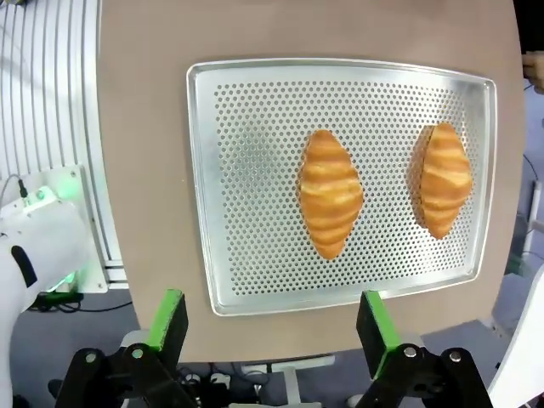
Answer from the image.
1. If a list named the croissant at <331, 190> as the bulky one and the perforated metal tray at <256, 110> as the compact one, would the list contain an error? Format: JSON
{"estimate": "yes"}
2. Would a photo of the croissant taken from the same distance as one of the perforated metal tray at <256, 110> show it larger? Format: JSON
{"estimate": "no"}
